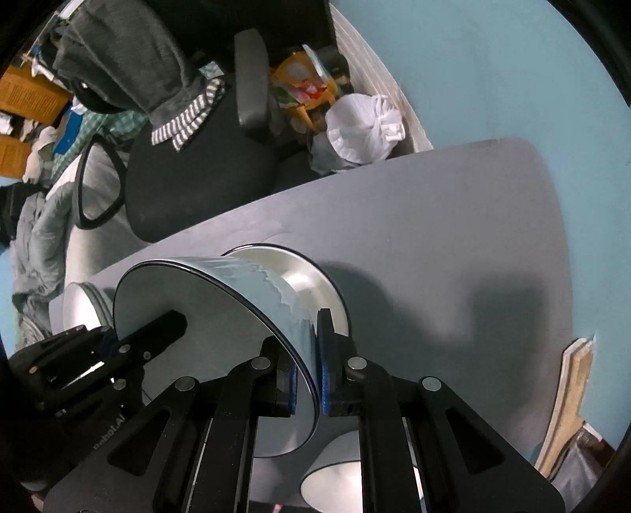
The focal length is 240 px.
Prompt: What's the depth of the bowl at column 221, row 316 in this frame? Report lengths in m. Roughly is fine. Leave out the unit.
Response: 0.14

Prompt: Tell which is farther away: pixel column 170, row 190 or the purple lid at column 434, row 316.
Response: Not found

